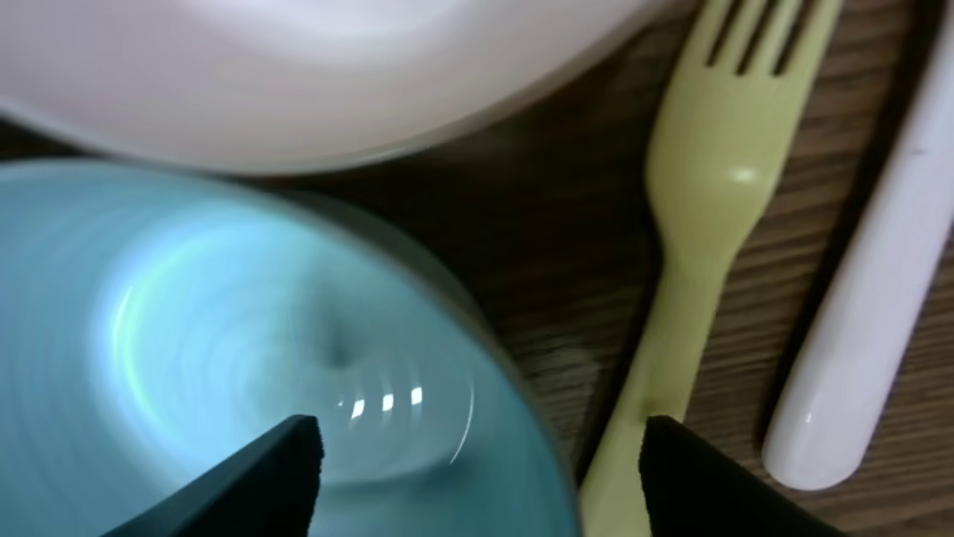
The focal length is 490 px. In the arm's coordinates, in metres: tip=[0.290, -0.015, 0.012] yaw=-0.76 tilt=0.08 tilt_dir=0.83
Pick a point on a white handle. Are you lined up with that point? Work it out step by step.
White handle: pixel (832, 400)
Going straight down, the gripper lands at: (472, 396)
Gap right in the picture ≈ 0.079 m
Gap up in the picture ≈ 0.002 m
Picture right, in the arm's axes = (cos(yaw), sin(yaw)) = (cos(-0.76), sin(-0.76)) = (0.725, -0.689)
Picture up, in the arm's axes = (-sin(yaw), cos(yaw)) = (0.689, 0.725)
Move = gap right · picture right + gap up · picture up = 0.079 · (0.725, -0.689) + 0.002 · (0.689, 0.725) = (0.059, -0.053) m
Target = tip + move = (0.290, -0.015) + (0.059, -0.053) = (0.349, -0.068) m
Length of the move = √(0.059² + (-0.053)²) = 0.079 m
Lined up (within 0.02 m)? 0.079 ≥ 0.02, so no
